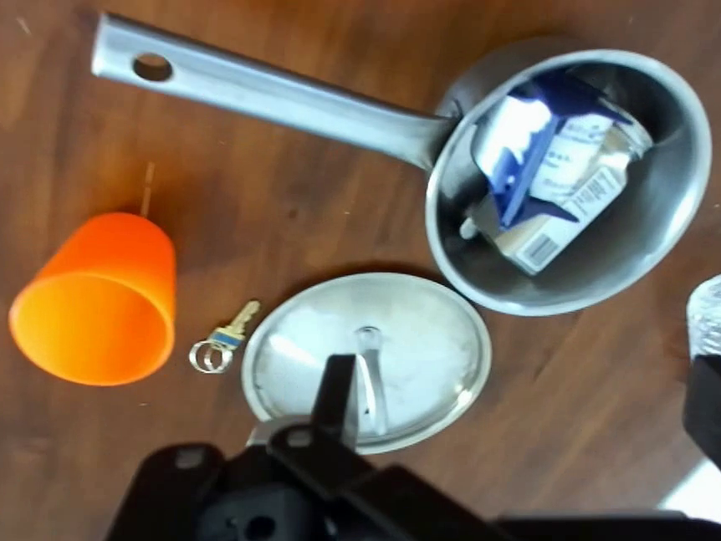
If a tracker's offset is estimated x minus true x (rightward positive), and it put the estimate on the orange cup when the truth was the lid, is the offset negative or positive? negative
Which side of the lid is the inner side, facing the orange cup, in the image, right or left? left
